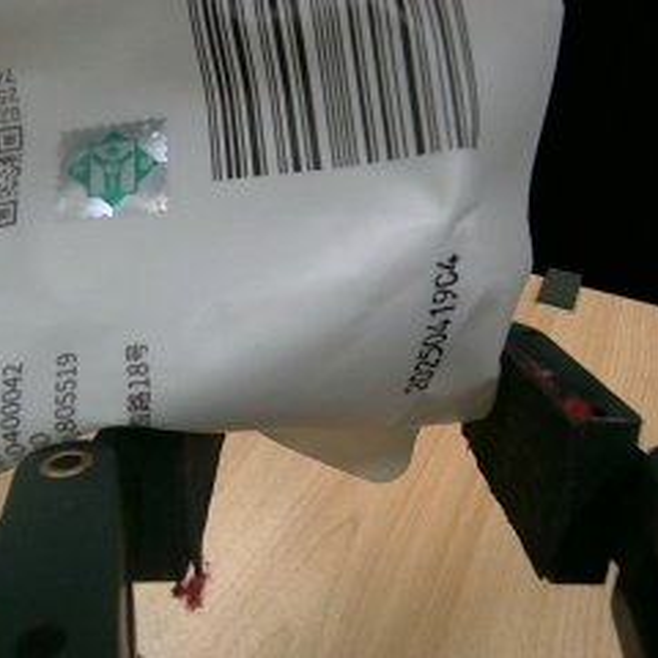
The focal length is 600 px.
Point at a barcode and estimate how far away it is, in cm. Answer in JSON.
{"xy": [338, 75], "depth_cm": 6.3}
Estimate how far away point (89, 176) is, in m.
0.065
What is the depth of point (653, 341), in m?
0.314
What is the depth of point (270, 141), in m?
0.064
